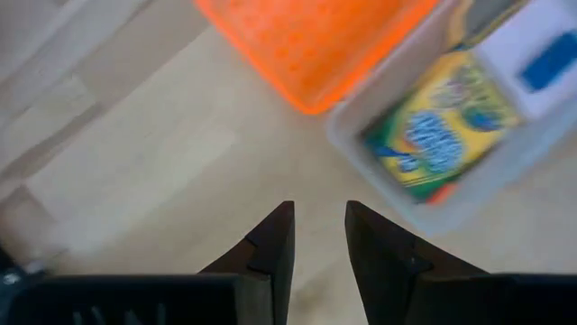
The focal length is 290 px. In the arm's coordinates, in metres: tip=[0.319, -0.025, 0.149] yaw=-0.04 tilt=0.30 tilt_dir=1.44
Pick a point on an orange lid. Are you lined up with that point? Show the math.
Orange lid: pixel (313, 41)
Spot straight below the gripper: (298, 178)
Error right in the picture ≈ 0.011 m
Error up in the picture ≈ 0.116 m
Picture right, in the arm's axes = (cos(yaw), sin(yaw)) = (cos(-0.04), sin(-0.04)) = (0.999, -0.040)
Picture up, in the arm's axes = (-sin(yaw), cos(yaw)) = (0.040, 0.999)
Move = error right × picture right + error up × picture up = 0.011 × (0.999, -0.040) + 0.116 × (0.040, 0.999) = (0.016, 0.115) m
New position = tip + move = (0.319, -0.025) + (0.016, 0.115) = (0.335, 0.090) m
Length of the move = √(0.016² + 0.115²) = 0.116 m
Lined up (within 0.02 m)? 0.116 ≥ 0.02, so no
